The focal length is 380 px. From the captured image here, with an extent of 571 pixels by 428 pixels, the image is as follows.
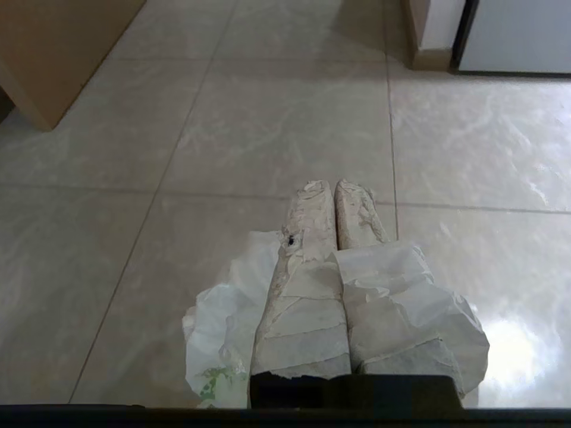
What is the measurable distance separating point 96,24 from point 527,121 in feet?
4.66

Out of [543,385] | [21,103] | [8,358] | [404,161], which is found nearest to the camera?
[543,385]

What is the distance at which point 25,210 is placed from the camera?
1000 millimetres

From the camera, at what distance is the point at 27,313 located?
32.42 inches

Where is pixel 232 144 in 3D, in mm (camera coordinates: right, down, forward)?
(-148, -194, 1090)

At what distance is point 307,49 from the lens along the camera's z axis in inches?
53.56

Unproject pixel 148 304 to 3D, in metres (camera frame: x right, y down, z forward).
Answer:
(-0.287, 0.189, 0.815)

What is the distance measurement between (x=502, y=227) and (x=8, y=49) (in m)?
1.30

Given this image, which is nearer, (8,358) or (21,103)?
(8,358)

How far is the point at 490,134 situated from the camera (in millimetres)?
1046

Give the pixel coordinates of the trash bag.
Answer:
(225, 333)

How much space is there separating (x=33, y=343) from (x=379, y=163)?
878 millimetres

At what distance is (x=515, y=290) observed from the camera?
76.9cm

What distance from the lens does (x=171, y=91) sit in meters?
1.26

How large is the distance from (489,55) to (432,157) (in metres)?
0.42

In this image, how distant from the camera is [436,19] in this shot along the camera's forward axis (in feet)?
3.66

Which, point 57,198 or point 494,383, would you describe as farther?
point 57,198

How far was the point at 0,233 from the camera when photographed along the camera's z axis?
959 millimetres
